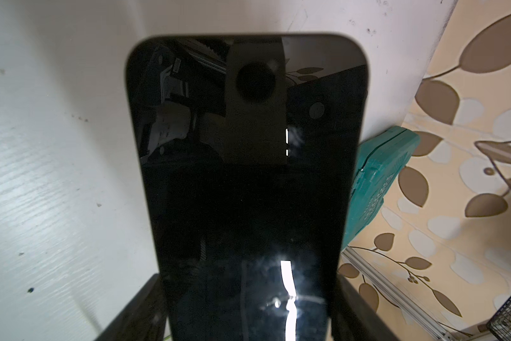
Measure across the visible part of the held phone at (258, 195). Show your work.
Actual span ≈ 7.2 cm
Edges: (145, 195), (350, 195)
Apparent span = 350 − 145 = 205 px
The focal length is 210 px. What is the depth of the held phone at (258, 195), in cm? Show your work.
Distance from the camera = focal length × actual span / apparent span = 210 × 7.2 / 205 = 7.4 cm
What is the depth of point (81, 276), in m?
0.153
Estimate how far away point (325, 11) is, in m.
0.180
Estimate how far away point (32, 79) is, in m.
0.091
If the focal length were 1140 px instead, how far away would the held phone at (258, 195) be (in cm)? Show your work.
Distance from the camera = focal length × actual span / apparent span = 1140 × 7.2 / 205 = 40.0 cm
